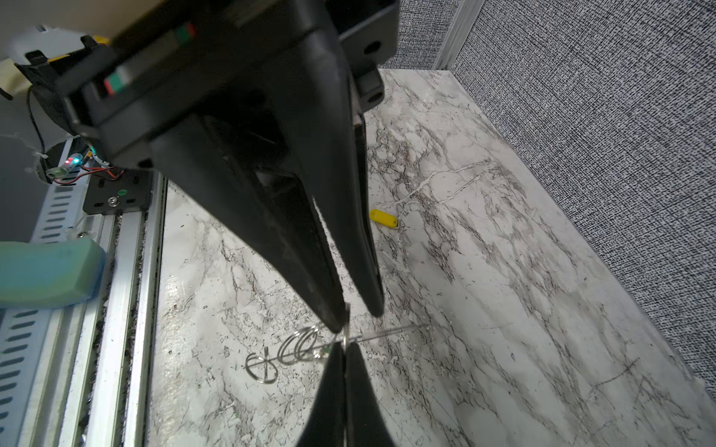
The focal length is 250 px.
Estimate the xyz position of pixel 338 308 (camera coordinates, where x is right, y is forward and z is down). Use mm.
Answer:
(-3, 89, 32)

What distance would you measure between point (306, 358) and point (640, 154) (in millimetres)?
620

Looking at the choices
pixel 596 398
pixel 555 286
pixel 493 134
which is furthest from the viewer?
pixel 493 134

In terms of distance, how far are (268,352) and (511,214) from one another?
467 millimetres

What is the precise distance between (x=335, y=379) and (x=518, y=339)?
1.271 feet

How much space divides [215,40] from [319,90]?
2.8 centimetres

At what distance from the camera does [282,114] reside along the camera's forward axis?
6.4 centimetres

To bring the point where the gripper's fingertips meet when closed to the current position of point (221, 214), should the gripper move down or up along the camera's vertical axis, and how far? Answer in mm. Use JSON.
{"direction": "up", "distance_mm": 51}

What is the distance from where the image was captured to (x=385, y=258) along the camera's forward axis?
0.377 meters

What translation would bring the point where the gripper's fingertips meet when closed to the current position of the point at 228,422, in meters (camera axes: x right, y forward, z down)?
(-0.117, 0.155, 0.144)

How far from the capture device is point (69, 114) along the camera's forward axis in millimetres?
71

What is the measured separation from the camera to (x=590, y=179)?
1.621 ft

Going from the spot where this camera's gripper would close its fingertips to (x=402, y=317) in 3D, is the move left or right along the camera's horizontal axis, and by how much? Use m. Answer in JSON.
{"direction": "right", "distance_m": 0.076}

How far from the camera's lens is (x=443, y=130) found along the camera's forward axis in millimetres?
578

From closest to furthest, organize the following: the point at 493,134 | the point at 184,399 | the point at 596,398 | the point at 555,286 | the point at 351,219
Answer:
the point at 351,219, the point at 184,399, the point at 596,398, the point at 555,286, the point at 493,134

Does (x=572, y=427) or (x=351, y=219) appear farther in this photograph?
(x=572, y=427)

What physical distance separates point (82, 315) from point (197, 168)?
339mm

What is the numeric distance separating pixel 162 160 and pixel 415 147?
1.680 ft

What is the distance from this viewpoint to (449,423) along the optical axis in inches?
11.16

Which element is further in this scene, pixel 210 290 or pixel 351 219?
pixel 210 290

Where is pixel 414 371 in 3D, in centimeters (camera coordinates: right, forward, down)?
(8.1, 30.4, 17.9)

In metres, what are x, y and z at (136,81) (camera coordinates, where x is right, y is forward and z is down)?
(-0.055, 0.066, -0.033)

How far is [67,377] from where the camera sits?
24.4 centimetres

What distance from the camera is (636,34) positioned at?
1.358ft

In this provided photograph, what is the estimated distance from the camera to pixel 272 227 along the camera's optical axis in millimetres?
76

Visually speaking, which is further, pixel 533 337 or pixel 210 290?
pixel 533 337

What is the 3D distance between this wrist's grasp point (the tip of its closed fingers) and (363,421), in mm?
36
